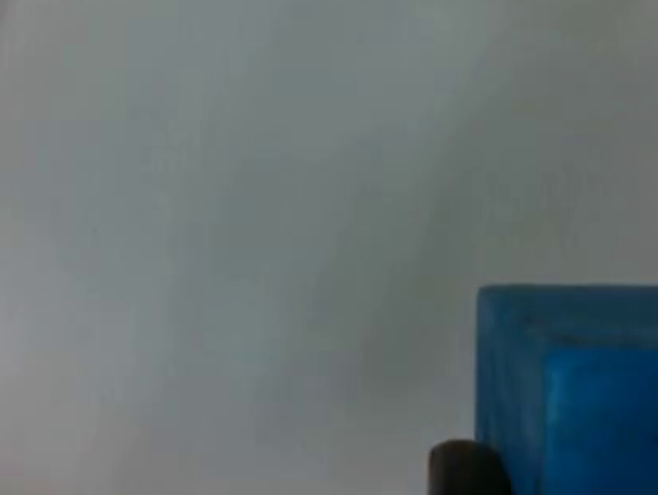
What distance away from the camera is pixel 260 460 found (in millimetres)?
206

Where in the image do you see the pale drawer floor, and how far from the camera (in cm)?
[204,160], 21.2 cm

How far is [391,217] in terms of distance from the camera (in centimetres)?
20.9

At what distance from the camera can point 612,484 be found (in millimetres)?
89

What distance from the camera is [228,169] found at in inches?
8.32

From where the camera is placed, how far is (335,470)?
0.205 metres

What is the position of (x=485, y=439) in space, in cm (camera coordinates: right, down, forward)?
(2.1, 2.6, 13.1)

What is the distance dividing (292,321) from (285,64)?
0.056m

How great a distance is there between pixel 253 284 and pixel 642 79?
0.093m

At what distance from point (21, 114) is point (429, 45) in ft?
0.297

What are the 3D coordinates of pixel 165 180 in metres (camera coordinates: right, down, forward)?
(-0.035, -0.015, 0.212)

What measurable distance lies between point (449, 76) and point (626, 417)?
0.132 m

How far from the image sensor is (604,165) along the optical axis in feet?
0.672

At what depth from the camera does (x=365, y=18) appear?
0.212 metres

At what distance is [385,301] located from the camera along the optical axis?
0.684 ft
